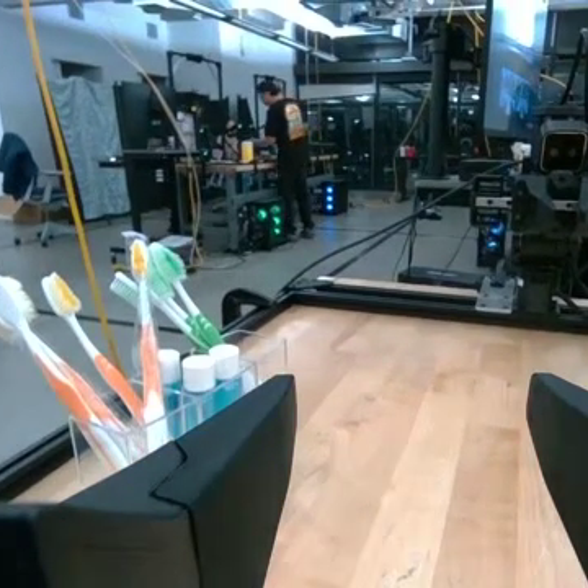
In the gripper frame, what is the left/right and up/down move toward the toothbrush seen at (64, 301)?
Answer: 0.211 m to the left / 0.067 m down
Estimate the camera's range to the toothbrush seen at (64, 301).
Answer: roughly 0.355 m
